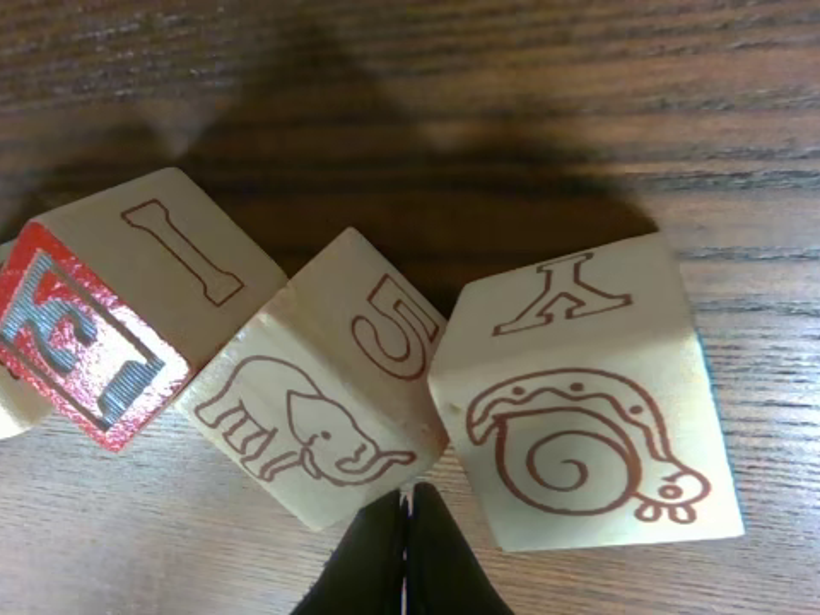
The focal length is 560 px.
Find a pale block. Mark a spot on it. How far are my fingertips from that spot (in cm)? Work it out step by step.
Where the fingertips would meet: at (400, 509), depth: about 9.5 cm
Pale block: at (310, 402), depth: about 7.6 cm
Forward = object depth - fingertip depth = 7.6 - 9.5 = -1.9 cm
Right of the fingertips: about -1.2 cm
Down from the fingertips: about -2.2 cm
Distance = sqrt(forward^2 + right^2 + down^2) = sqrt((-1.9)^2 + (-1.2)^2 + (-2.2)^2) = 3.1 cm
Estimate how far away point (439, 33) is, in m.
0.08
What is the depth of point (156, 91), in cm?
9.4
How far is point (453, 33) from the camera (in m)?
0.08
